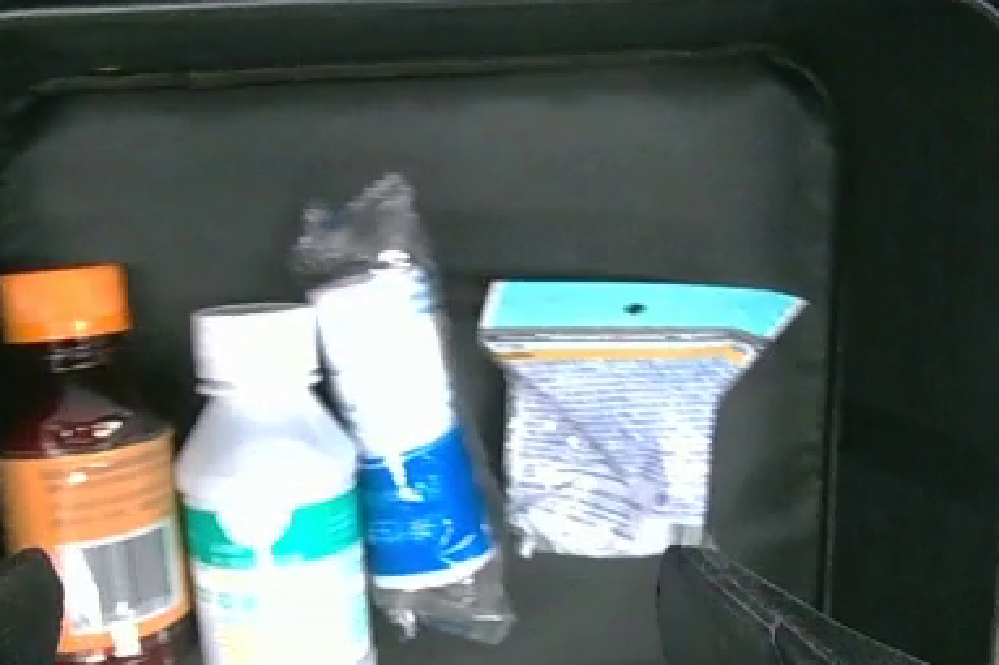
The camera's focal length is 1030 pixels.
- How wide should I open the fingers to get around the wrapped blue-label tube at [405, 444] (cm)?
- Best guess: 2.8 centimeters.
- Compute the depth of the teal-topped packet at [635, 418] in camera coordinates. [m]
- That's 0.265 meters.
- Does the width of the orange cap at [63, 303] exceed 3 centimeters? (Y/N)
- N
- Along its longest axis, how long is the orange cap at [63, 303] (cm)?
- It's 2.8 centimeters long.
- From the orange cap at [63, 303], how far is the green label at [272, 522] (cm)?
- Approximately 7.0 centimeters.
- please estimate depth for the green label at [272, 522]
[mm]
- Roughly 243 millimeters.
